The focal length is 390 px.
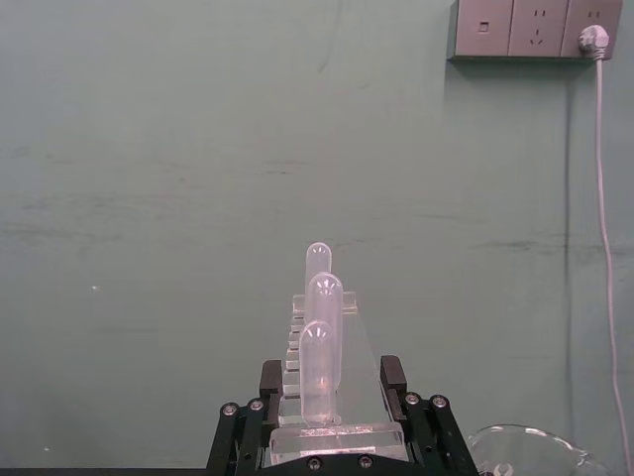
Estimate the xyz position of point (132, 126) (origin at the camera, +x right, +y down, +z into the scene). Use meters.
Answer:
(-0.309, -0.190, 0.655)

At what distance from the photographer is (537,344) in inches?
29.14

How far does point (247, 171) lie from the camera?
2.194 ft

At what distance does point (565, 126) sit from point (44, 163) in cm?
90.6

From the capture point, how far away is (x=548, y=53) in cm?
61.7

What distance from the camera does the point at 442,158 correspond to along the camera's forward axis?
67.4 centimetres

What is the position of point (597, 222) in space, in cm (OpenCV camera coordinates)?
(51.3, -3.0, 70.1)

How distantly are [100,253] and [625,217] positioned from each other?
3.134 feet

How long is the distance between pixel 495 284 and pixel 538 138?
26.7cm

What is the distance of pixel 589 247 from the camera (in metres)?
0.709

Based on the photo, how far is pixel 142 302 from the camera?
73.0cm

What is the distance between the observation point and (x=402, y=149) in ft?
2.195

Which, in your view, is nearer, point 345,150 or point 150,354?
point 345,150

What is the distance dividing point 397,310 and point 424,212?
0.622ft

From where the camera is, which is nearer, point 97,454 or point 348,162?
point 348,162

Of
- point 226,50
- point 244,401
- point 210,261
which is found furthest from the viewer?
point 244,401

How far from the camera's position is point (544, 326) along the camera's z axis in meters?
0.730

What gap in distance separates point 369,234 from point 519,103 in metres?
0.338

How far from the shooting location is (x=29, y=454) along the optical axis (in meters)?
0.806

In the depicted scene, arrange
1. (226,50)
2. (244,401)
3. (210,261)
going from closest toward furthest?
(226,50)
(210,261)
(244,401)

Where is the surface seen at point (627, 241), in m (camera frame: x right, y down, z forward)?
(0.572, 0.004, 0.708)

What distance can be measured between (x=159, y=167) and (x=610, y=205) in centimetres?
80.2
